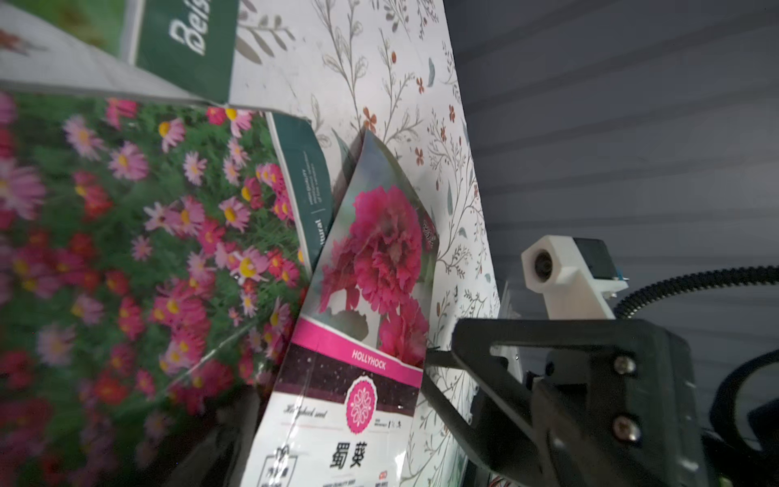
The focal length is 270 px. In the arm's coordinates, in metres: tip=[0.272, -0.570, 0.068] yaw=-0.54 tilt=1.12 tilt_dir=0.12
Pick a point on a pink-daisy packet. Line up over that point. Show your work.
Pink-daisy packet: at (147, 253)
Where the gripper would land: (312, 377)
Gap right in the image ~ -0.057 m
Gap up in the image ~ 0.045 m
Image right, in the arm's axes = (cos(yaw), sin(yaw)) = (cos(-0.54), sin(-0.54)) = (0.858, -0.514)
Image up, in the arm's axes = (-sin(yaw), cos(yaw)) = (0.514, 0.858)
Move = gap right * image right + gap up * image up = -0.057 * (0.858, -0.514) + 0.045 * (0.514, 0.858) = (-0.026, 0.068) m
Goal = tip + move = (0.272, -0.570) + (-0.026, 0.068) = (0.246, -0.502) m
Distance to move = sqrt((-0.026)**2 + 0.068**2) = 0.073 m
Lined up before moving (within 0.02 m)? 0.073 >= 0.02, so no
